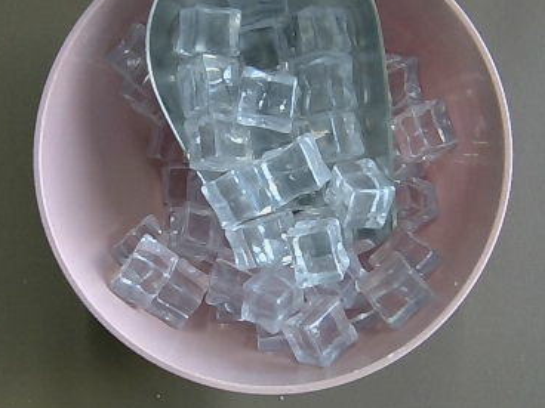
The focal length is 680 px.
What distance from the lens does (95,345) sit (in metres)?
0.376

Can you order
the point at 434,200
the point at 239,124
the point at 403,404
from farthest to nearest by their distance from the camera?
the point at 403,404 → the point at 434,200 → the point at 239,124

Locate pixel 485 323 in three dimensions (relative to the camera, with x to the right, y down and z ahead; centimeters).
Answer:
(11.5, 6.5, 37.4)

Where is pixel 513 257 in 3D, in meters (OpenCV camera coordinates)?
(0.131, 0.030, 0.377)

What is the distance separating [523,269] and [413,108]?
4.51 inches

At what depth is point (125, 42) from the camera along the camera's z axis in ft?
1.053

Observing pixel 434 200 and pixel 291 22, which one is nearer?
pixel 291 22

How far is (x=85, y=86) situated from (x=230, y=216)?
0.297ft

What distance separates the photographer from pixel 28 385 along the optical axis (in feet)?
1.228

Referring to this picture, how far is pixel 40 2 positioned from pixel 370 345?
0.270 m

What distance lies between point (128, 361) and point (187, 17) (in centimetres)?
19.0

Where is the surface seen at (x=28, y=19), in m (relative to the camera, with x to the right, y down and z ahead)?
(-0.140, -0.106, 0.396)

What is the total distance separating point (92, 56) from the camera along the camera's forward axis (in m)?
0.309

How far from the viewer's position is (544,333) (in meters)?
0.373

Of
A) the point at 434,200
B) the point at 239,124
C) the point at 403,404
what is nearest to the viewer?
the point at 239,124

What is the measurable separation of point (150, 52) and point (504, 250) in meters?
0.216

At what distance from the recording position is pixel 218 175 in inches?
11.72

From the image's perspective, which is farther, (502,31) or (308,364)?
(502,31)

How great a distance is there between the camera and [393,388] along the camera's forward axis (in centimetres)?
37.1

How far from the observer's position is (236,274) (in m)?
0.318

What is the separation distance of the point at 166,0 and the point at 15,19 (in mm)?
151

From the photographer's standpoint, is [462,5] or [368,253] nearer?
[368,253]

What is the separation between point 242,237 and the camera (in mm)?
296
